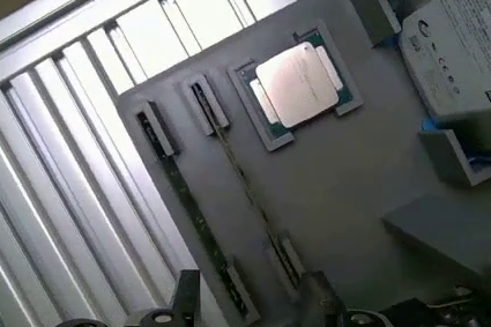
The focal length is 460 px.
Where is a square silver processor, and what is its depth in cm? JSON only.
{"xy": [299, 86], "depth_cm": 26.9}
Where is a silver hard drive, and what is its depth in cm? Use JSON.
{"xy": [485, 45], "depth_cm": 19.6}
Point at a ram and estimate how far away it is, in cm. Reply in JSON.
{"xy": [199, 225], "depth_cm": 28.1}
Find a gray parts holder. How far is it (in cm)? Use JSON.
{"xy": [343, 207], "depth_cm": 28.4}
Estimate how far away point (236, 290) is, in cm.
26.8
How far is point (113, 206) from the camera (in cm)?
30.2
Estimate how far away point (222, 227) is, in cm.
28.7
